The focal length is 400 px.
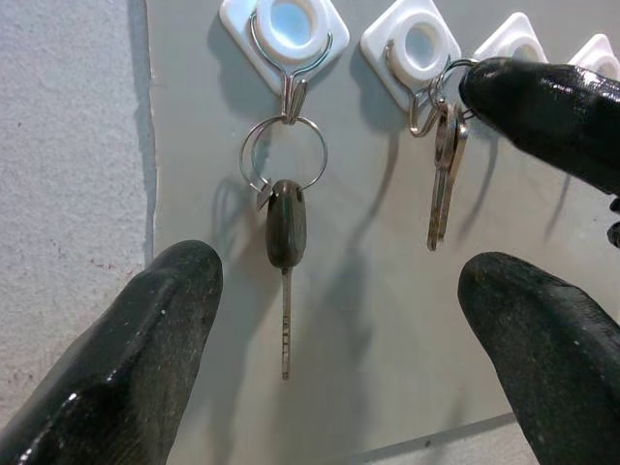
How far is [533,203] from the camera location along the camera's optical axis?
0.215m

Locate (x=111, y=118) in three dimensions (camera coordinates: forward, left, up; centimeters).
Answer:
(14.0, 7.2, 4.1)

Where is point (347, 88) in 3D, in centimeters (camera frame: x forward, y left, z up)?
(16.4, -1.4, 6.0)

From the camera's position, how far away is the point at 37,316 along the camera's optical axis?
0.143 m

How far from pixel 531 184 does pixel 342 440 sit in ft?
0.546

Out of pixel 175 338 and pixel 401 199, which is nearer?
pixel 175 338

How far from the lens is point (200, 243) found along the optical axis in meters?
0.097

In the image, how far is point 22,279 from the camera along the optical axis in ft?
0.458

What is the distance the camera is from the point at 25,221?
137 mm

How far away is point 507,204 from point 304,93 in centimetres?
12.5

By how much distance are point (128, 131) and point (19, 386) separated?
102mm

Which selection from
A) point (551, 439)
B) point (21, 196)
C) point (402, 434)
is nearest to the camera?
point (551, 439)

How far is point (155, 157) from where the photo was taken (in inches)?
5.74

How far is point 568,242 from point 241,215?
193 millimetres

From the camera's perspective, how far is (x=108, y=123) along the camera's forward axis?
0.140 m

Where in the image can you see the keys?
(443, 174)

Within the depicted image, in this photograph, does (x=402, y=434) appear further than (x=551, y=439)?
Yes

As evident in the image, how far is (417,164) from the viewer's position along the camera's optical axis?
0.602 ft
